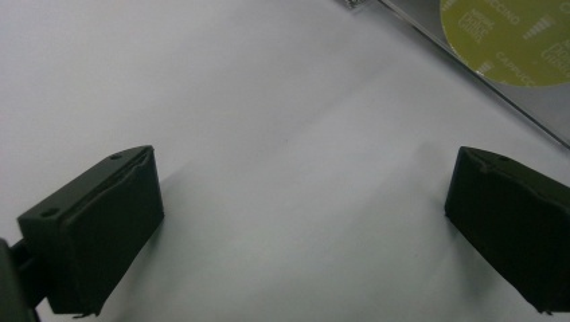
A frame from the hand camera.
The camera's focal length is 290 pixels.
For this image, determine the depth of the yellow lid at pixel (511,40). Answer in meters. about 0.094 m
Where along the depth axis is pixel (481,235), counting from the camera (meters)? about 0.073 m
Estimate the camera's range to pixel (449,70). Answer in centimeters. about 12.0 cm
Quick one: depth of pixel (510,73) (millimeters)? about 101 mm
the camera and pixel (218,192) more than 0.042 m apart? yes
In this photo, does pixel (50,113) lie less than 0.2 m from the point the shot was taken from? yes
